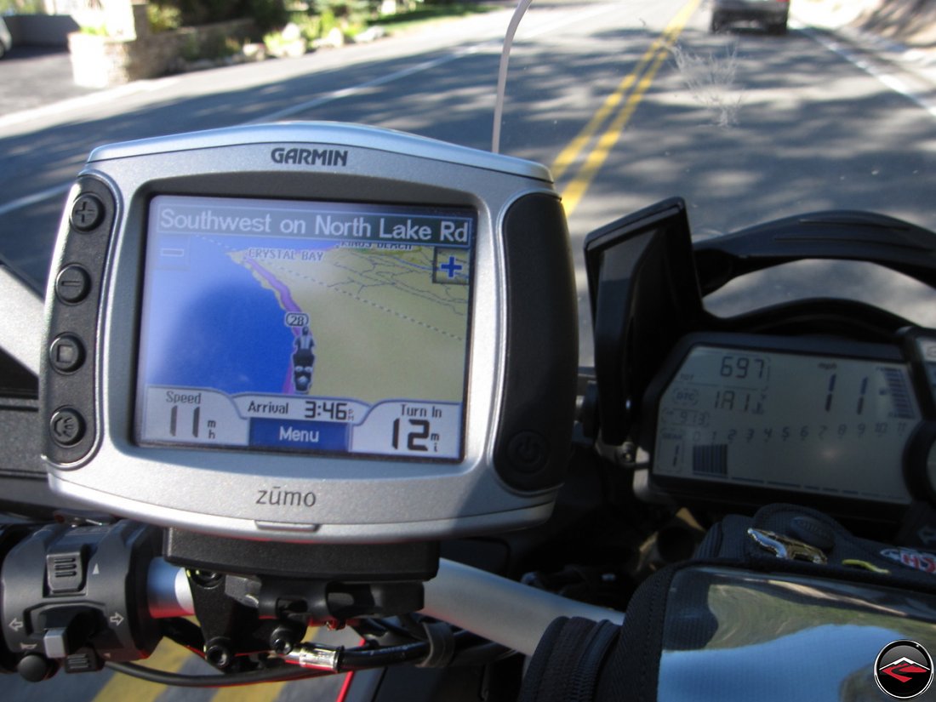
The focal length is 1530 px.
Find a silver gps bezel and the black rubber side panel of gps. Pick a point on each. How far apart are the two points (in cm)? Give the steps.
Silver gps bezel: pixel (282, 475), depth ≈ 36.1 cm
Black rubber side panel of gps: pixel (536, 345), depth ≈ 35.2 cm
Offset in the image plane ≈ 6.7 cm
Depth offset = 36.1 - 35.2 = 0.9 cm
Straight-line distance = √(offset in the image plane² + depth offset²) = √(6.7² + 0.9²) = 6.8 cm
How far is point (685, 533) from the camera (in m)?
0.485
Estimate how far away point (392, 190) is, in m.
0.362
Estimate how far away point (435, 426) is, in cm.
36.2
